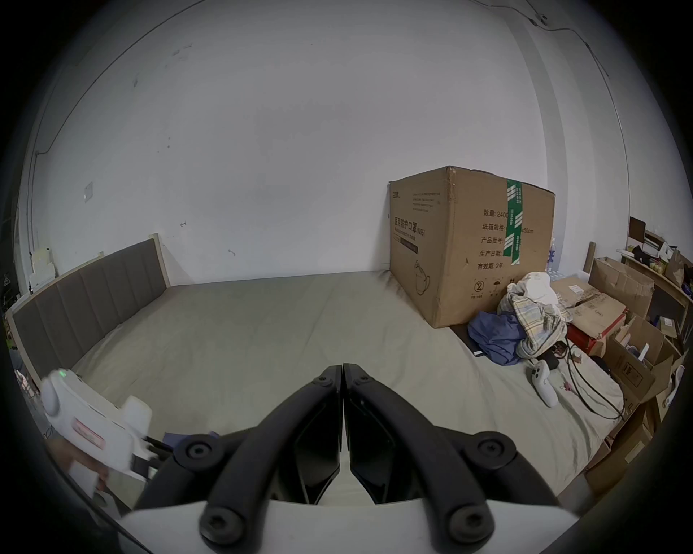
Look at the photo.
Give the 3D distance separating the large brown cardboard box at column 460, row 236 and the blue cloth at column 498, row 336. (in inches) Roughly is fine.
12 in.
